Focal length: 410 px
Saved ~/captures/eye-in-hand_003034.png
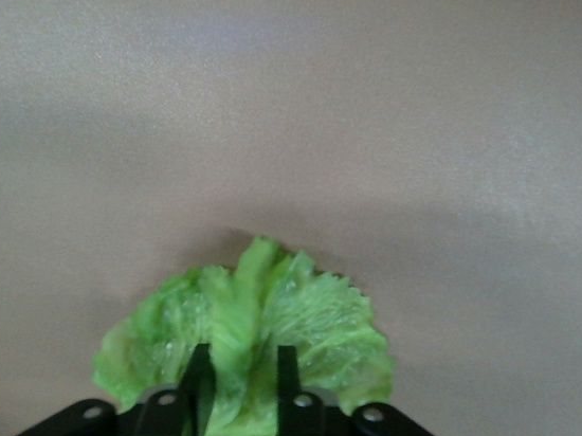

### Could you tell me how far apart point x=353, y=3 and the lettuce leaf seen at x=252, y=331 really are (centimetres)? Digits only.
12.5

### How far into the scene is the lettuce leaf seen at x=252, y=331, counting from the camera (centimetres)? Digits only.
14.6

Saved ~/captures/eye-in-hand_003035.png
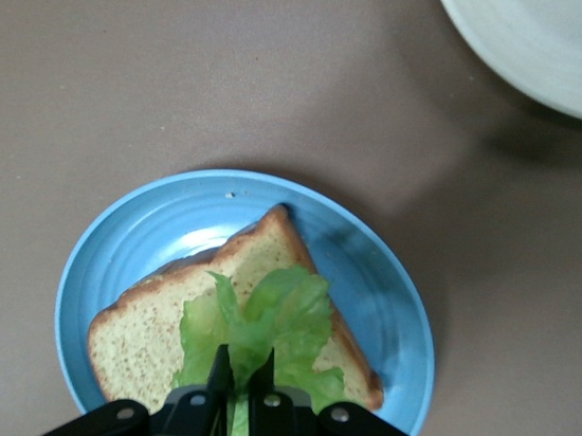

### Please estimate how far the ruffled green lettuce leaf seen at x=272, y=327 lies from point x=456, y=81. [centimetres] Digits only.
13.5

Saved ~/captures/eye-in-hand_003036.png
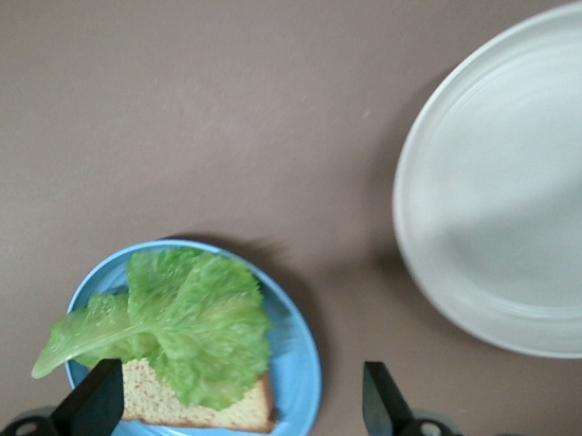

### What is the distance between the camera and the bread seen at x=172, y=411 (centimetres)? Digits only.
31.0

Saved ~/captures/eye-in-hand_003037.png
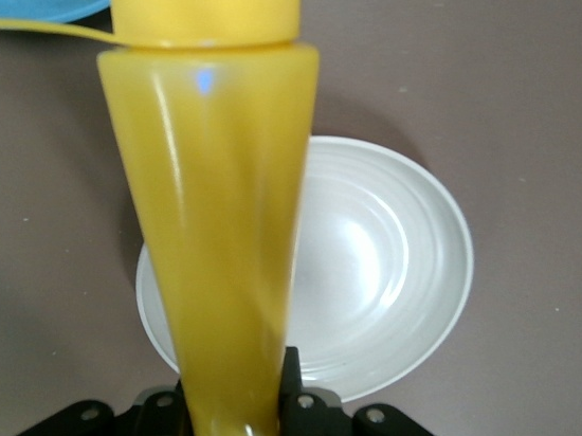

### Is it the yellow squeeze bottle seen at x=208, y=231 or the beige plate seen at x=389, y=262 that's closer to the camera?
yellow squeeze bottle

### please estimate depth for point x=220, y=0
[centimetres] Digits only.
6.7

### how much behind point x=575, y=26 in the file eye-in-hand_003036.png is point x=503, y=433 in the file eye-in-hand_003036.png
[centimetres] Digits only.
7.9

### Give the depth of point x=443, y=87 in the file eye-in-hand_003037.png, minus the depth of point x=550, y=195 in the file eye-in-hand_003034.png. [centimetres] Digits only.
5.4

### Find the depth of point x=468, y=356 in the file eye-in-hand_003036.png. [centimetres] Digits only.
28.9

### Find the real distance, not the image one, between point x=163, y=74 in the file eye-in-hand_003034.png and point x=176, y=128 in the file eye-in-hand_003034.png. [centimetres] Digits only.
2.0

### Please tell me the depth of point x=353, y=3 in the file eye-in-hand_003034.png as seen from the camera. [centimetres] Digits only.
15.1

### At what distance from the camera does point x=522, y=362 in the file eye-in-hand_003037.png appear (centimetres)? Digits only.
34.0

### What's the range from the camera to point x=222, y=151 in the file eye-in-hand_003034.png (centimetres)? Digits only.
15.6

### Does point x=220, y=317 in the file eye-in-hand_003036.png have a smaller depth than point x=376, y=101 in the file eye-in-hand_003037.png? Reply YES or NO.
NO

